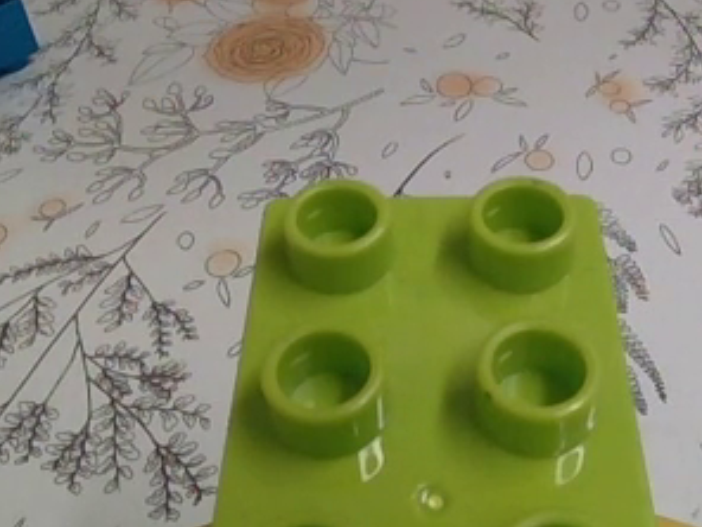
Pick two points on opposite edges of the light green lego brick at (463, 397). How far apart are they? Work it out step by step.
Physical size ≈ 3.1 cm
Edge pixels: (235, 397), (629, 397)
Size in the image = 629 - 235 = 394 px
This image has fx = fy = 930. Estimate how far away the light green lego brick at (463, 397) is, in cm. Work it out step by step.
Depth = focal length * physical size / size in the image = 930 * 3.1 / 394 = 7.3 cm
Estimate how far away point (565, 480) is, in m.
0.067
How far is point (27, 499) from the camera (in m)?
0.186
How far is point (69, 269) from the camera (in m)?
0.232
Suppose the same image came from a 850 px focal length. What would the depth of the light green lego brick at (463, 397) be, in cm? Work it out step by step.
Depth = focal length * physical size / size in the image = 850 * 3.1 / 394 = 6.7 cm
